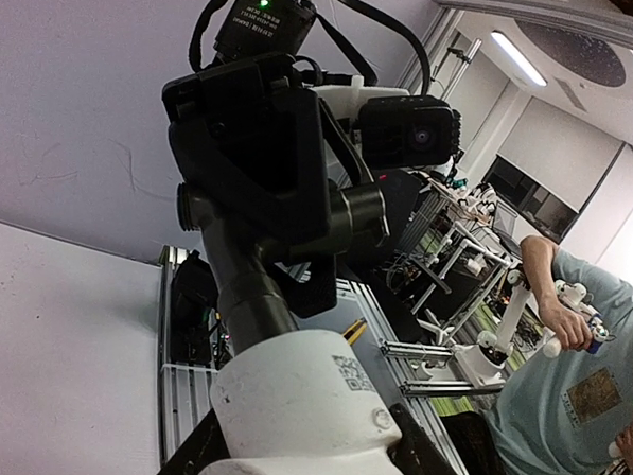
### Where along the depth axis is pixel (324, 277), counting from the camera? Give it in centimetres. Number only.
13.0

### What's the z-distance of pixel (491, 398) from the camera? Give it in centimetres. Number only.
90.7

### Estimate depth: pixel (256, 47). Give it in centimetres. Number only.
18.1

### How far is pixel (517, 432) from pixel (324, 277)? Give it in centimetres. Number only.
97.6

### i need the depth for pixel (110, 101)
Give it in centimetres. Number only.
52.9

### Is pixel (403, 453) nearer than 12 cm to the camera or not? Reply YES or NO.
YES

